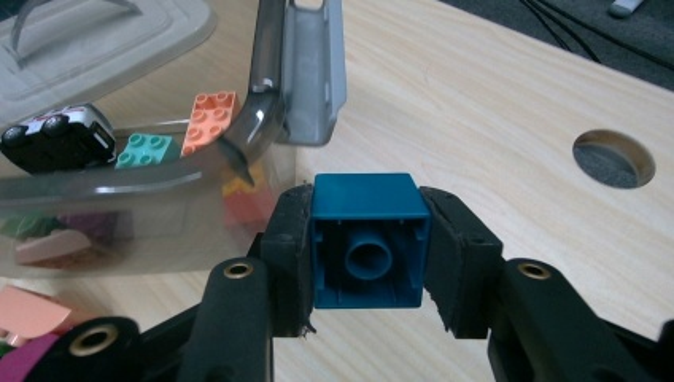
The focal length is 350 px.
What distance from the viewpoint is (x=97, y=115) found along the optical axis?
10.00 inches

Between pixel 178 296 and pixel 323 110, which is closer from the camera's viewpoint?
pixel 323 110

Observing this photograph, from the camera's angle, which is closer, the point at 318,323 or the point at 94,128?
the point at 318,323

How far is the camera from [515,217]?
220mm

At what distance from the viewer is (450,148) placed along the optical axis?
0.251m

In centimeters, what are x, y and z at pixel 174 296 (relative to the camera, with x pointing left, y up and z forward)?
(10.0, -6.6, 21.3)

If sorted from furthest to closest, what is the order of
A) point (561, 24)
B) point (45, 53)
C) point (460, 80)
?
point (561, 24), point (45, 53), point (460, 80)

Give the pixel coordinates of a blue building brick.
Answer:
(366,239)

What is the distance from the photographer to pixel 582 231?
8.35 inches

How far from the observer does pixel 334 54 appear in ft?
0.473

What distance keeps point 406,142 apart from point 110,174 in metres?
0.198

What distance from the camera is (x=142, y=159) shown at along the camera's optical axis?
23.5cm

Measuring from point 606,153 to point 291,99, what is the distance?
0.799 ft

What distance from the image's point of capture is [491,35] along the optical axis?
1.012 ft

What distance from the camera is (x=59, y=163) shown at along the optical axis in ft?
0.817

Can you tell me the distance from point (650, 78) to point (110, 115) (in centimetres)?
145.2

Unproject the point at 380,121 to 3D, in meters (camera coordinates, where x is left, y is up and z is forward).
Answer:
(-0.034, 0.053, 0.268)

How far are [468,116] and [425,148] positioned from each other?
0.151 feet
